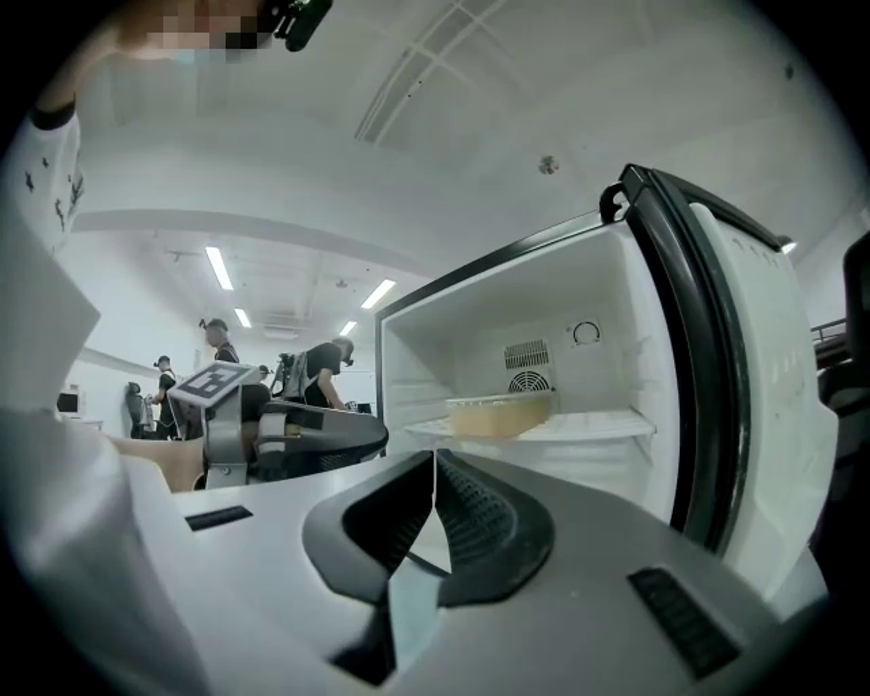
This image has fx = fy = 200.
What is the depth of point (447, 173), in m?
1.92
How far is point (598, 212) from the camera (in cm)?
14.8
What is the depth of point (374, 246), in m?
1.40
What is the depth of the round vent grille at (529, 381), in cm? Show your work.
True span ≈ 6.8 cm
Opposite edges: (511, 381), (547, 381)
Span in the image = 547 - 511 = 36 px
Distance = focal length × true span / span in the image = 200 × 6.8 / 36 = 37.8 cm
